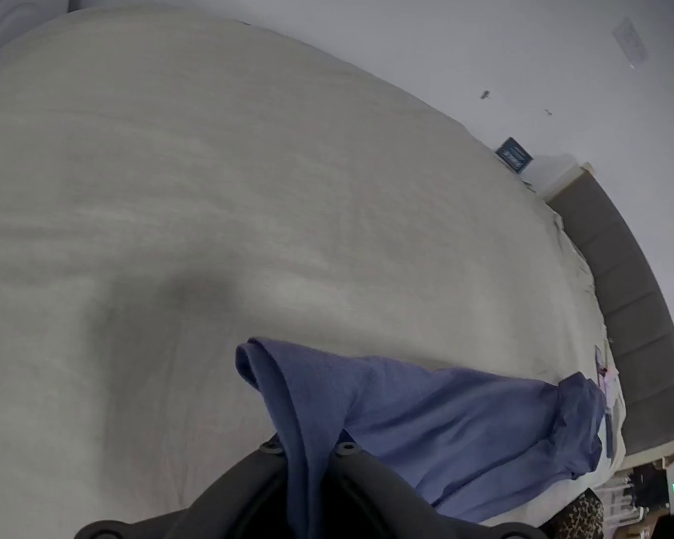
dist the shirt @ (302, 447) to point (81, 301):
16.9 centimetres.
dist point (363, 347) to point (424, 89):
105.2 centimetres.
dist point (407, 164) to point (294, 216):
26.8 centimetres.
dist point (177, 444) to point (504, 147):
139.4 centimetres.
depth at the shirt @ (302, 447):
8.3 centimetres.
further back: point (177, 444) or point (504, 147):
Point (504, 147).
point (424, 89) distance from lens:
89.8 centimetres.
